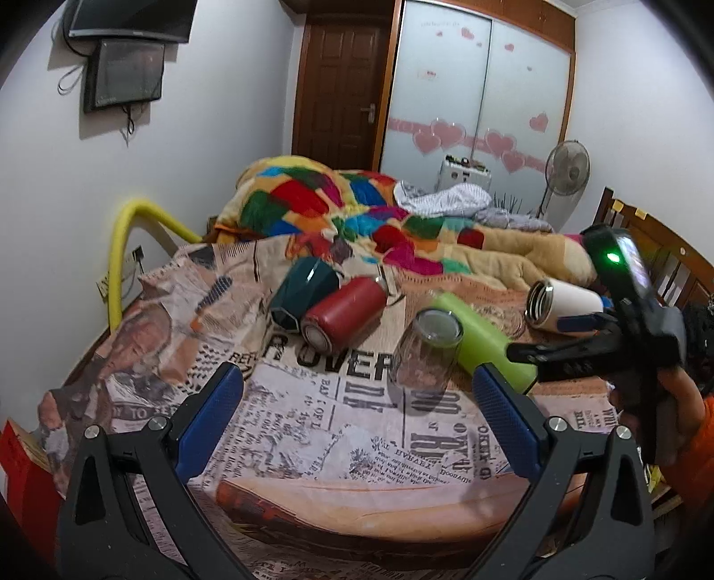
> How far is the spot at pixel 406,485 from where the picture was taken in mm?
About 200 mm from the camera.
> Report the depth value at the spot at pixel 493,445. Answer in mm.
I'd estimate 232 mm.
> The spot at pixel 296,62 is how far from the camera in mm?
It's about 2016 mm away.
> Depth reading at the spot at pixel 497,298 in mm?
It's roughly 584 mm from the lens.
> How far off is the spot at pixel 227,248 from whoever took this picture in mm?
Around 690 mm.
> What's the straight distance from the spot at pixel 296,62 over to the spot at pixel 493,445 in mm?
Close to 3108 mm.
